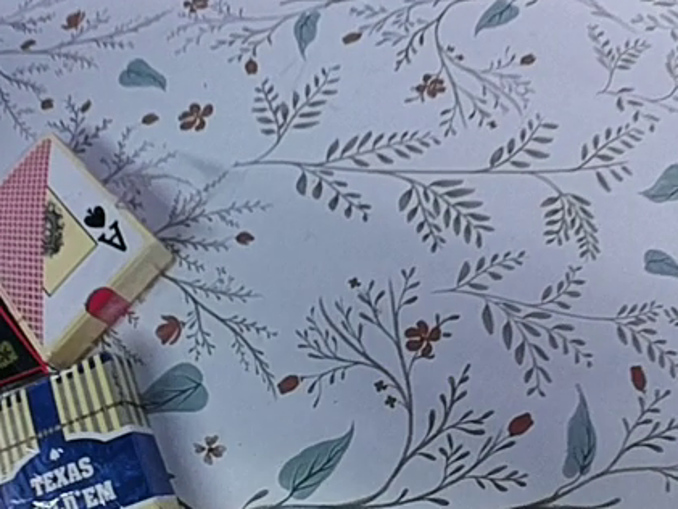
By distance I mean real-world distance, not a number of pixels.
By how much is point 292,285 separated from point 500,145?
105 millimetres

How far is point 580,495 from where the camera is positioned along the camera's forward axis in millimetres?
169

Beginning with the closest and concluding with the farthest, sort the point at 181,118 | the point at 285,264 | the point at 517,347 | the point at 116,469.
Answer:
the point at 116,469, the point at 517,347, the point at 285,264, the point at 181,118

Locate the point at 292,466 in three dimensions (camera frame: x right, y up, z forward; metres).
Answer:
(-0.016, -0.074, 0.182)

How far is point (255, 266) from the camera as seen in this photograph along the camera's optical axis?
0.212m

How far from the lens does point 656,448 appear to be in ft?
0.563

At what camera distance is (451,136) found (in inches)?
8.93

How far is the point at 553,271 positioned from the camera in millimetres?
201

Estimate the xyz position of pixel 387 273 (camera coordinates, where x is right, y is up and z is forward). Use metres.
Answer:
(0.018, -0.007, 0.206)

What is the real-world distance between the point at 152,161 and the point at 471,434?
0.176 meters

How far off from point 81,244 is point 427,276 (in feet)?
0.443

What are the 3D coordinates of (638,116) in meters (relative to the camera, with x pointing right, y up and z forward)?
(0.138, 0.064, 0.224)

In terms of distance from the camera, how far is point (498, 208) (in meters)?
0.212

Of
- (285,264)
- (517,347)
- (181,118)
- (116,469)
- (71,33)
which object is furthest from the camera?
(71,33)

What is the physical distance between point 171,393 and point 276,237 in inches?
2.88

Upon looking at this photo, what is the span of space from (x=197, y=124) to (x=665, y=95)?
0.224m

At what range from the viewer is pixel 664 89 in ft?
0.750

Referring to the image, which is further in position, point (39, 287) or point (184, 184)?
point (184, 184)

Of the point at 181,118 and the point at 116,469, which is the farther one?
the point at 181,118

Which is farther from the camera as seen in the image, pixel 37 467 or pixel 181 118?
pixel 181 118

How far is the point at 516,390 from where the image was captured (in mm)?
186

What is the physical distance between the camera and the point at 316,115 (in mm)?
237
